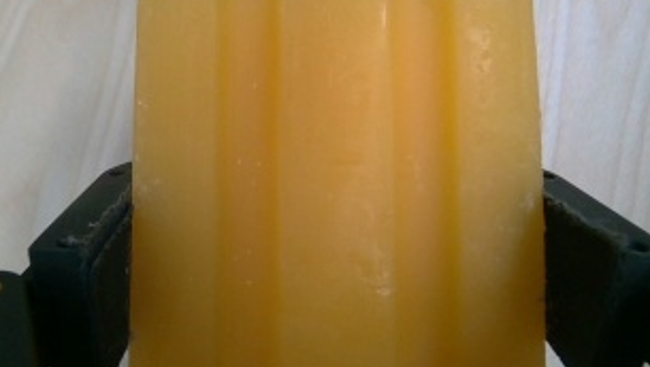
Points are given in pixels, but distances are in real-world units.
- straight-line distance the spot at (x=192, y=314) to the spot at (x=448, y=161): 2 in
- distance between the spot at (x=39, y=310) and the spot at (x=499, y=346): 3 in
- the orange block at (x=333, y=190) depth estimate: 3 in
- the spot at (x=448, y=161) distance to camera: 3 in
- depth of the spot at (x=169, y=9): 3 in
- the spot at (x=499, y=346) depth: 3 in
- distance camera to the spot at (x=273, y=13): 3 in
